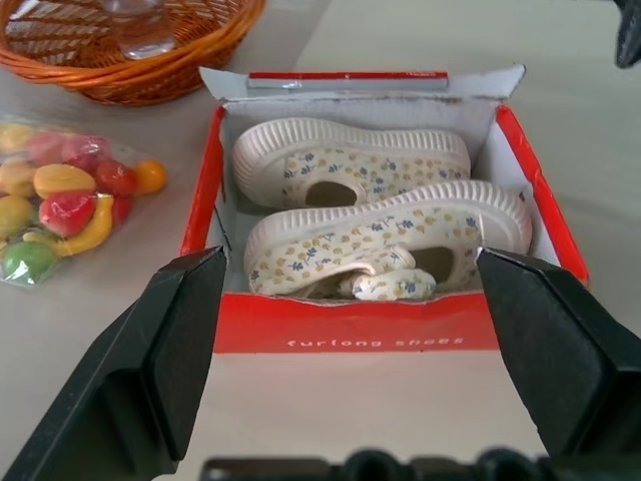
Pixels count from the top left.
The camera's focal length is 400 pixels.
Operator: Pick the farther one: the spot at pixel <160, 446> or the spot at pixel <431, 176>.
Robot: the spot at pixel <431, 176>
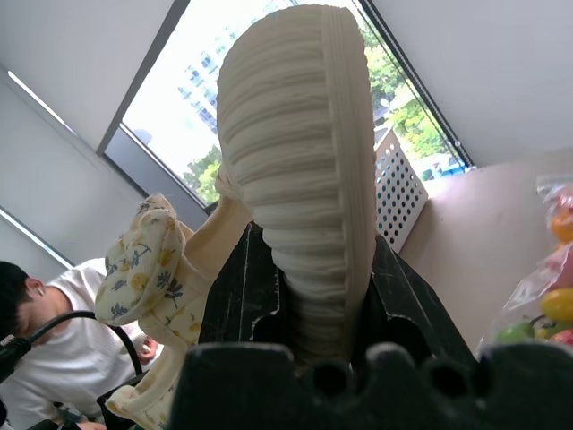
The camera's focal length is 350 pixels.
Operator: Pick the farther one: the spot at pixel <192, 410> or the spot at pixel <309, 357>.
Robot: the spot at pixel <309, 357>
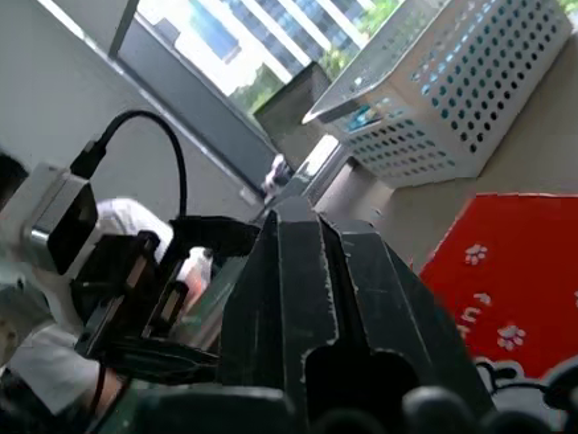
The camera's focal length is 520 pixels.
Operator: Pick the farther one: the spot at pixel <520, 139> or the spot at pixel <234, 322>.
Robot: the spot at pixel <520, 139>
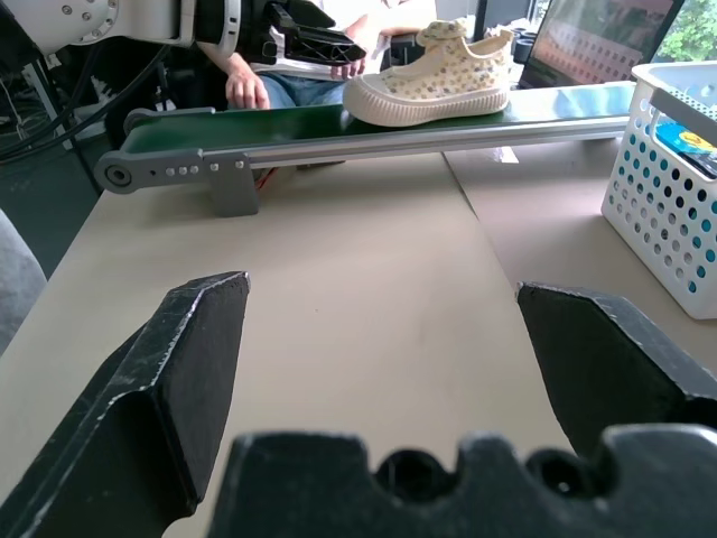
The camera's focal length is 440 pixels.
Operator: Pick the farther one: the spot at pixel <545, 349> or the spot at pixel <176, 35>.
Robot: the spot at pixel <176, 35>
